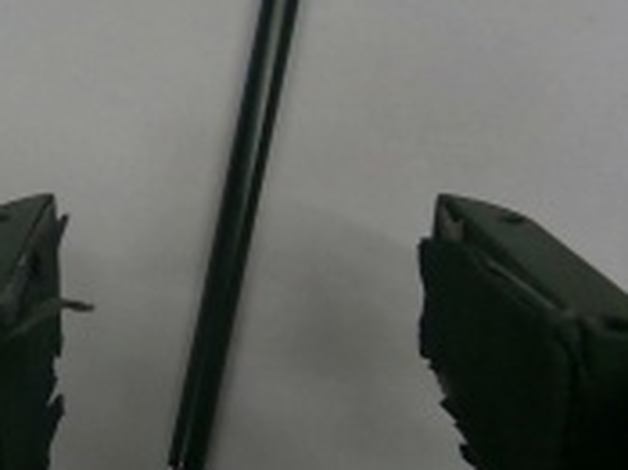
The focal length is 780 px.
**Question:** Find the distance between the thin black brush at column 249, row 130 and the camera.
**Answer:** 4.9 in

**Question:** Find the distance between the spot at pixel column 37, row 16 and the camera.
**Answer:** 4.8 in

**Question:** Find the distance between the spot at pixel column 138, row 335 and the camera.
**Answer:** 4.9 in

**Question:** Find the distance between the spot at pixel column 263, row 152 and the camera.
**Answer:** 4.9 in

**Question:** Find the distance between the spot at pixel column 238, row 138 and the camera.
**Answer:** 4.9 in

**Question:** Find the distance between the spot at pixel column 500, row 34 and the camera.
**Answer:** 5.1 in

